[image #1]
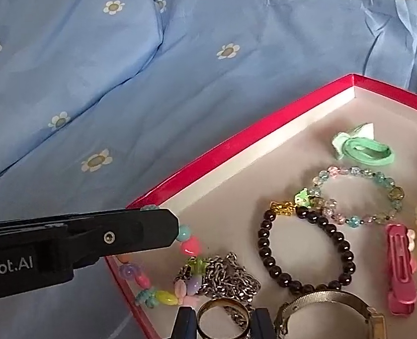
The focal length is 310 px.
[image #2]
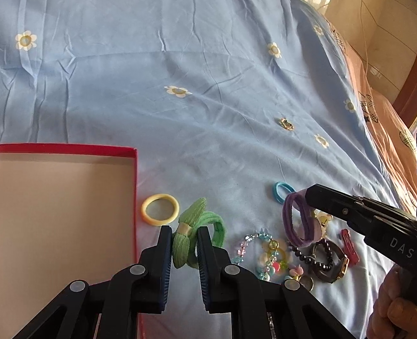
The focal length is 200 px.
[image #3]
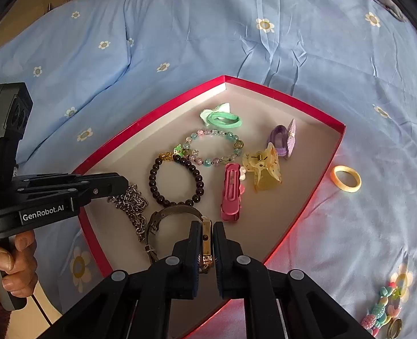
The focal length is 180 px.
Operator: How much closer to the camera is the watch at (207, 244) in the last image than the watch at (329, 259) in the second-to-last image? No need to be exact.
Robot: 9 centimeters.
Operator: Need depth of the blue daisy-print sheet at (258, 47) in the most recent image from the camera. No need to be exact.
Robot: 34 centimeters.
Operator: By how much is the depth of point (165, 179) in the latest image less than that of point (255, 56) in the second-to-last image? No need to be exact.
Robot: 27 centimeters.
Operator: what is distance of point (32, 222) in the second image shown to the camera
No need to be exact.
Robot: 13 centimeters.
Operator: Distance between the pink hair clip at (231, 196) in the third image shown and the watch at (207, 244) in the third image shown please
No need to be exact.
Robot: 5 centimeters.
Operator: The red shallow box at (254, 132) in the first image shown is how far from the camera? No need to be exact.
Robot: 25 centimeters.
